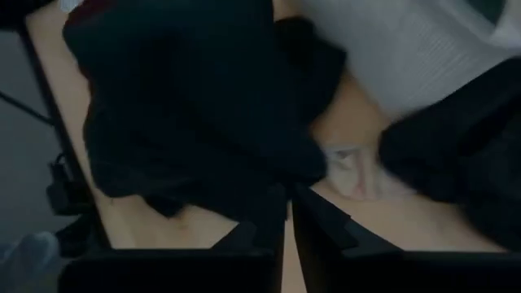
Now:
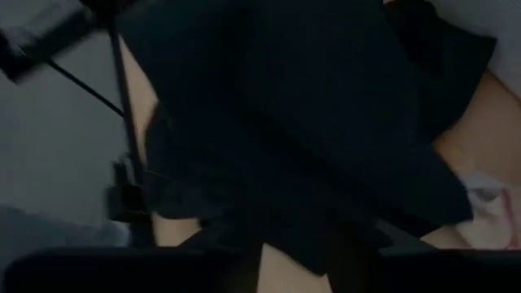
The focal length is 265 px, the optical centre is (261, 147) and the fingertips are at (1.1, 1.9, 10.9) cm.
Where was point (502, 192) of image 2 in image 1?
[355, 151]
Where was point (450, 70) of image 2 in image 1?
[317, 74]
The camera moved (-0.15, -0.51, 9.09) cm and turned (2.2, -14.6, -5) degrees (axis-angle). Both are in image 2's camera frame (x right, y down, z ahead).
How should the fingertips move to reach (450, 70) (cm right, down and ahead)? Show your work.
Same point in image 1: (317, 74)
Lens distortion: small
Without the rotation = (317, 74) rotated by (-2.2, 14.6, 5) degrees = (399, 87)
Shift in x = 399 − 450 = -51 px
Pixels from centre = 399 − 261 = 138 px
Depth = (focal length × move right − pixels from centre × move ahead) ÷ shift = (265 × (-0.15) − 138 × 9.09) ÷ (-51) = (-39.75 − 1254.42) ÷ (-51) = -1294.17 ÷ (-51) = 25.4 cm
Right of the camera ≈ 18.4 cm
Down from the camera ≈ -7.5 cm
From the fingertips = (right, down, depth) − fingertips = (18.4, -7.5, 25.4) − (1.1, 1.9, 10.9) = (17.3, -9.4, 14.5) cm
Between the fingers? no
